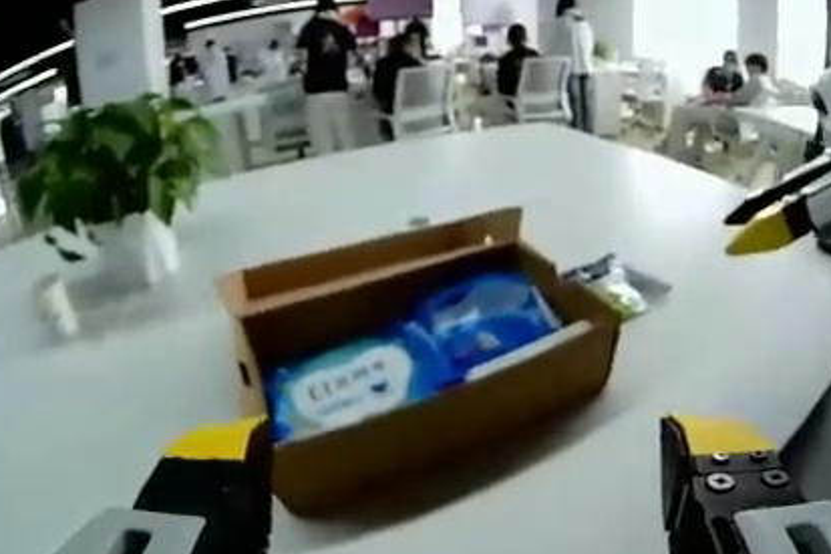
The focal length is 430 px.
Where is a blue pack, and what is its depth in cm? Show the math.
Position in the image: (497, 313)
Opposite edges: (436, 343), (536, 290)
Size in the image = √((536 − 436)² + (343 − 290)²) = 113 px
Physical size ≈ 10.6 cm
Depth = focal length × physical size ÷ size in the image = 430 × 10.6 ÷ 113 = 40.3 cm
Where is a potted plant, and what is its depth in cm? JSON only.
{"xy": [135, 182], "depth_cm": 46.0}
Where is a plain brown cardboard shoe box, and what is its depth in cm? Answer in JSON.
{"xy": [300, 307], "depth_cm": 35.4}
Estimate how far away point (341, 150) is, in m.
2.947
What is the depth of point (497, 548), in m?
0.231
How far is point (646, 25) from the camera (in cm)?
494.6
